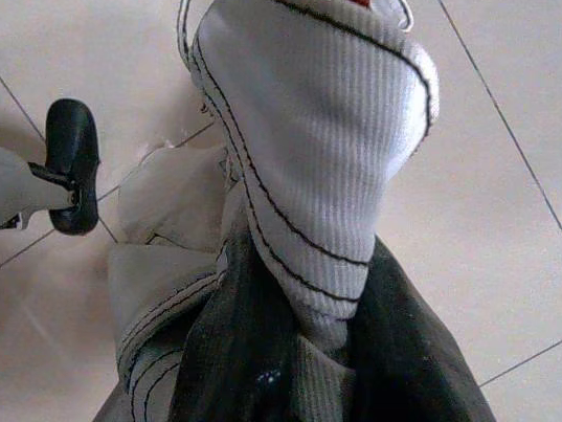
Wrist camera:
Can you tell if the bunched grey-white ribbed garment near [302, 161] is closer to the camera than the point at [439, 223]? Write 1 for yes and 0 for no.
1
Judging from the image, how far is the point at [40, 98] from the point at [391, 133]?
66.5 cm
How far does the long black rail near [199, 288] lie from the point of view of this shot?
not in frame
